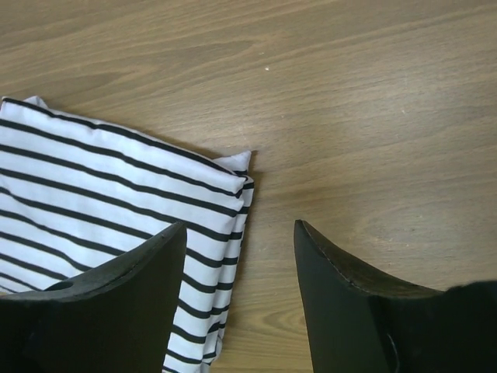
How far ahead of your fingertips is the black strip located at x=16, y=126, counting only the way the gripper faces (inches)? approximately 4.5 in
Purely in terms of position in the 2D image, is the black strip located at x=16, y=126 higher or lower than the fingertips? higher
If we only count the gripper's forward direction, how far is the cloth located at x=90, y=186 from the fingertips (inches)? approximately 3.1 in
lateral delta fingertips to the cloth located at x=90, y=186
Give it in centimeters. 12.2 cm left
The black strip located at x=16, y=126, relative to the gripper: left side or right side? left
